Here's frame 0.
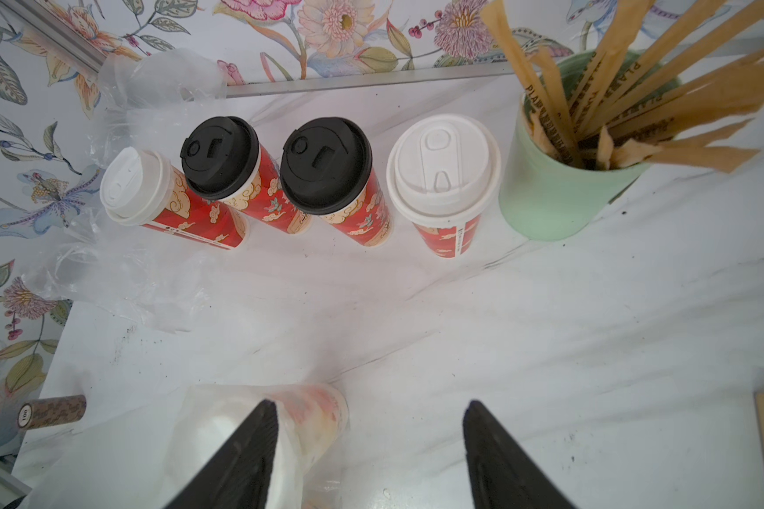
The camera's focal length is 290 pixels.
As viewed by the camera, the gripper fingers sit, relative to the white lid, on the right.
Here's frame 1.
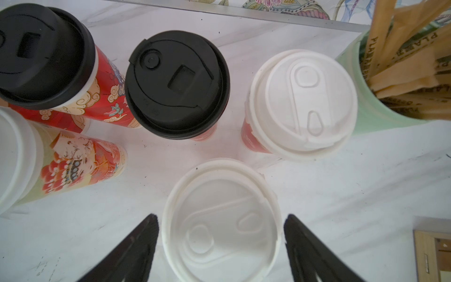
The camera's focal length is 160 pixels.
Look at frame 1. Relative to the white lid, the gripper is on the left.
